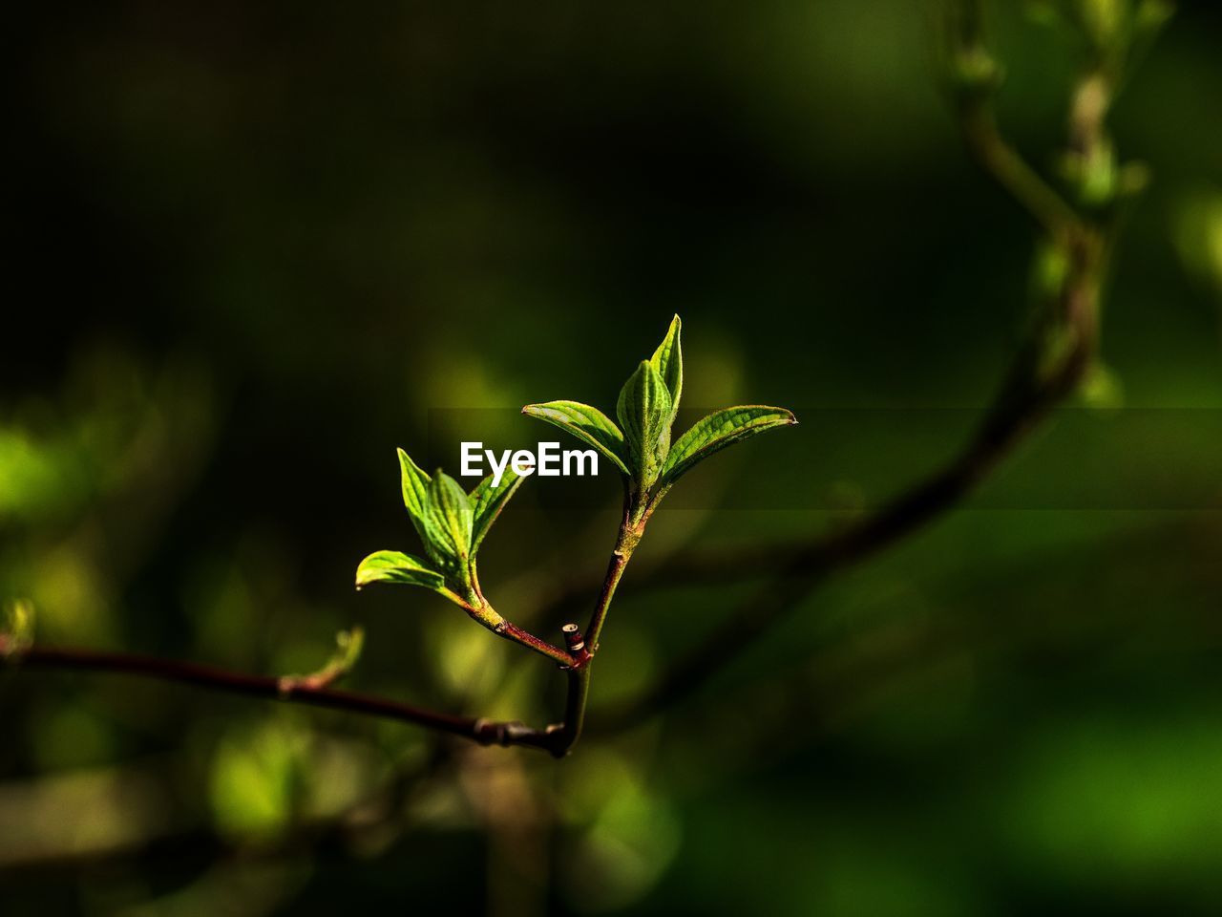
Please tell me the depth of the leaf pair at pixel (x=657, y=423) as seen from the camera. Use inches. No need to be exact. 10 in
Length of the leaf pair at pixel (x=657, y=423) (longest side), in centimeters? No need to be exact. 4 cm
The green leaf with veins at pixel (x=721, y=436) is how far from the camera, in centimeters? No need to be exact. 25 cm
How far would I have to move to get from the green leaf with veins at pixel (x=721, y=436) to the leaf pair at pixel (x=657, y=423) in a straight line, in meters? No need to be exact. 0.01 m
